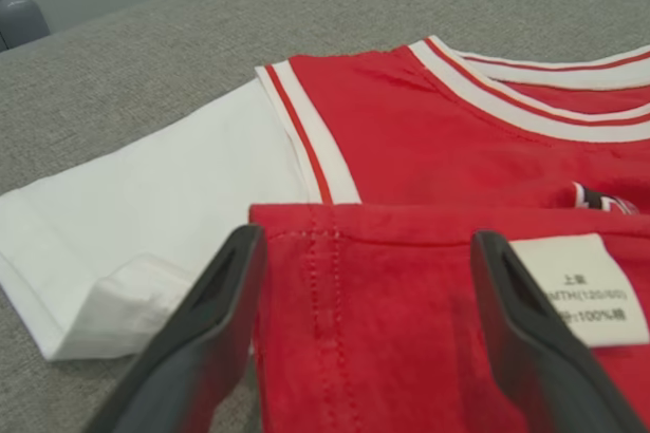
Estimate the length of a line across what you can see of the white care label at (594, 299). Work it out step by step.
Physical size ~ 2.8 cm
Edge pixels: (553, 237), (624, 344)
Size in pixels = sqrt((624 - 553)**2 + (344 - 237)**2) = 128 px
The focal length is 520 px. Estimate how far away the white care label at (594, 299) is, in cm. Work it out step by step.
Distance = focal length * physical size / size in pixels = 520 * 2.8 / 128 = 11.4 cm
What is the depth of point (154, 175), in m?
0.183
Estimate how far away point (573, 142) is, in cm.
21.2
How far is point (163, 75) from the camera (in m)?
0.226
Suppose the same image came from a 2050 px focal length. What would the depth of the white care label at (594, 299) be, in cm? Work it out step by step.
Distance = focal length * physical size / size in pixels = 2050 * 2.8 / 128 = 44.8 cm
